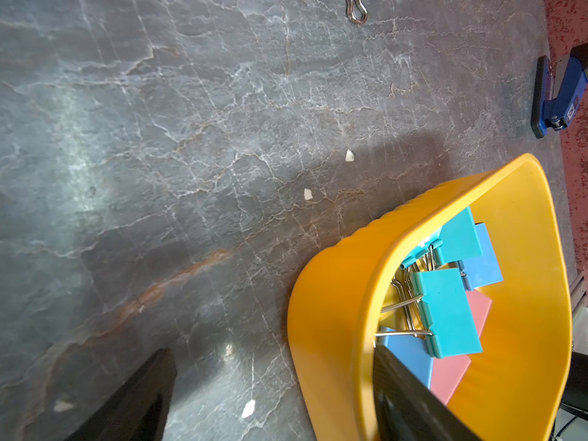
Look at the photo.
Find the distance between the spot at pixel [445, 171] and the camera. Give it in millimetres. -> 268 millimetres
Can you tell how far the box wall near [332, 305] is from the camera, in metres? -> 0.111 metres
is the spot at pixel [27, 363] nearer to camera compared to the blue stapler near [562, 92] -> Yes
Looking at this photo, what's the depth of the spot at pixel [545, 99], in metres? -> 0.443 metres
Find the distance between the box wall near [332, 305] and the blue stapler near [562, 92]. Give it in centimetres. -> 55.8 centimetres
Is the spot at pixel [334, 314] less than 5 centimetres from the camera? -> No
